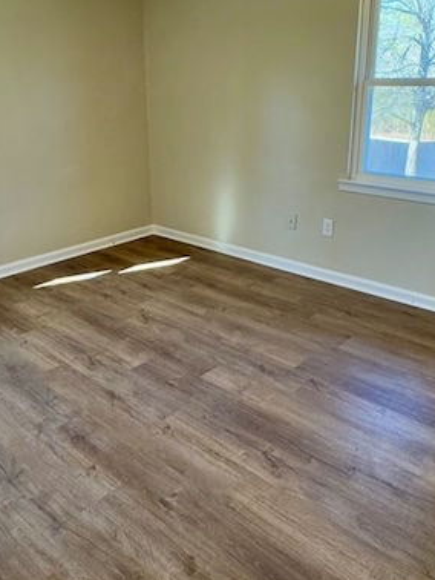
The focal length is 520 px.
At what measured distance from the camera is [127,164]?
180 inches

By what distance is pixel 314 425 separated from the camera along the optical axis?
7.55 ft

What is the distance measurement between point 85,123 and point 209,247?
1478 millimetres

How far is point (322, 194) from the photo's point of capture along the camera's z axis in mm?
3678

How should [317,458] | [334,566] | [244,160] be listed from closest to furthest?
1. [334,566]
2. [317,458]
3. [244,160]

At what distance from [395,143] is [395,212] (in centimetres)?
45

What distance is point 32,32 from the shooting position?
3.60 metres

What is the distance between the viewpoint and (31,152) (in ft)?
12.7

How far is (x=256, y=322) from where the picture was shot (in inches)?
126

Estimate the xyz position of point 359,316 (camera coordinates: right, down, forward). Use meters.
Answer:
(0.90, 0.15, 3.29)

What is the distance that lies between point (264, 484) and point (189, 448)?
1.14ft

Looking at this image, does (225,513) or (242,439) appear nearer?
(225,513)

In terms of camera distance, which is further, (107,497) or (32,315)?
(32,315)

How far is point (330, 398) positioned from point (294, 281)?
1.47 m

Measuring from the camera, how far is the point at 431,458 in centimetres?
212

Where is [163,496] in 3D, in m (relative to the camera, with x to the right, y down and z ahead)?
(-0.20, 0.73, 1.93)

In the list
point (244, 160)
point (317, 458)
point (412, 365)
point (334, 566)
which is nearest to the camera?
point (334, 566)

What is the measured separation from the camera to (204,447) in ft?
7.12

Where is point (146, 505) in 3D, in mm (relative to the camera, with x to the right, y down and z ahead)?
(-252, 744, 1892)

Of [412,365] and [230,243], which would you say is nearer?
[412,365]

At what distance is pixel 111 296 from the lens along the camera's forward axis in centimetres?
357

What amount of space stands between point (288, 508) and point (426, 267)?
6.72 feet

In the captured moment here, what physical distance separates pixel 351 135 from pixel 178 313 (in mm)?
1664
